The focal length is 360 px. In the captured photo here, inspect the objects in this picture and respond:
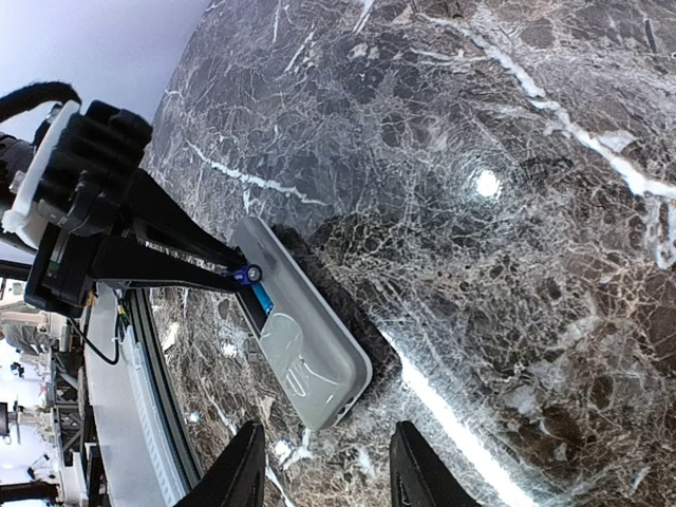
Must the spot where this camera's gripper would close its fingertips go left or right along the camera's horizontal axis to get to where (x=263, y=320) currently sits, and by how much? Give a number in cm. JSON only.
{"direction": "left", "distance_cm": 3.3}

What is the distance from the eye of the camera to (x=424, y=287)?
0.473 feet

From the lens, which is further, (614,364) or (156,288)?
(156,288)

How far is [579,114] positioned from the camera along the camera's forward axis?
104mm

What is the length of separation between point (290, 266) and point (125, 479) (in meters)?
0.530

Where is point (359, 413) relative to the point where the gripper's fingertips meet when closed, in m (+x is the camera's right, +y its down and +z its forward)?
(0.014, 0.022, 0.063)

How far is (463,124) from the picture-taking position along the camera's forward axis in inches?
5.54

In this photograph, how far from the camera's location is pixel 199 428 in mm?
270

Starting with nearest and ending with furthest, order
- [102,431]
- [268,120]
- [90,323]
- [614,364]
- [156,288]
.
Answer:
[614,364] < [268,120] < [156,288] < [102,431] < [90,323]

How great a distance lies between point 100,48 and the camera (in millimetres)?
480

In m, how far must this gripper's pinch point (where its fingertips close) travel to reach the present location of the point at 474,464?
0.064

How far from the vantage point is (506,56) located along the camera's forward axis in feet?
0.418

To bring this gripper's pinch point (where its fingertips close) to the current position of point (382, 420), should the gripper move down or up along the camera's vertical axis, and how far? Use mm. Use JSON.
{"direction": "down", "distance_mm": 21}

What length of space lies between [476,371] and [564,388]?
0.034 metres

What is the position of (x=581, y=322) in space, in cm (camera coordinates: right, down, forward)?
(8.3, 2.2, 9.7)

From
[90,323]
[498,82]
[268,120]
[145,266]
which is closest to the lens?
[498,82]

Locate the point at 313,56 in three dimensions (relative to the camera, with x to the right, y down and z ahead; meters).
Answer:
(-0.010, -0.140, 0.231)

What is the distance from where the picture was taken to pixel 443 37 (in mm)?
153

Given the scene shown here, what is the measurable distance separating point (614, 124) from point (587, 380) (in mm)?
88

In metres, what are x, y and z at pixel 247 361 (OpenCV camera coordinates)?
(-0.053, 0.071, 0.228)

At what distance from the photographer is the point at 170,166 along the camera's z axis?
1.396ft

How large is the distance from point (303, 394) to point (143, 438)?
0.349 m

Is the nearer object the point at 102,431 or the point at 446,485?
the point at 446,485

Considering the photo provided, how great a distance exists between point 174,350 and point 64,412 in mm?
3268

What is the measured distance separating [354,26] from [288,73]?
6.6 cm

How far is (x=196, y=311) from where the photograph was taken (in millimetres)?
295
